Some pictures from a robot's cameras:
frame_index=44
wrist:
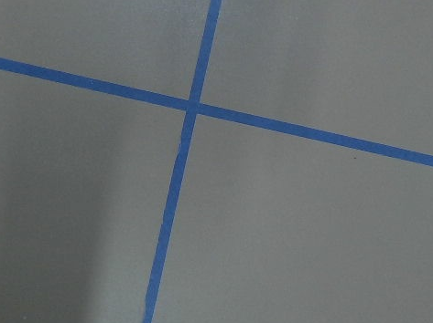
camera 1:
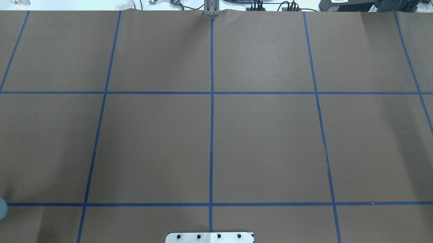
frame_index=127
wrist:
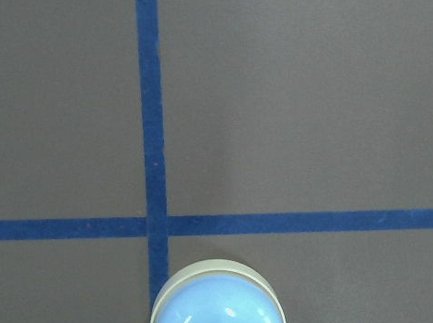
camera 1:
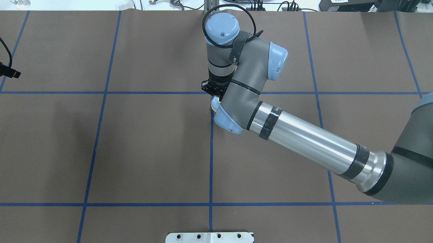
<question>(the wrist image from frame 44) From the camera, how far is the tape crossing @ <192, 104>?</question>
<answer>15.8 in</answer>
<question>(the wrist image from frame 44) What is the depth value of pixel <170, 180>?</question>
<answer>15.5 in</answer>
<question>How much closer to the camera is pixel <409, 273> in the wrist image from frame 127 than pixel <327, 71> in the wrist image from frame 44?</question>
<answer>8.2 in</answer>
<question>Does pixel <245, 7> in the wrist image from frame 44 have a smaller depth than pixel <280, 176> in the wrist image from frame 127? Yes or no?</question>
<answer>no</answer>
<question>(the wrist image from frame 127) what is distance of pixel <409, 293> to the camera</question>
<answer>8.5 in</answer>
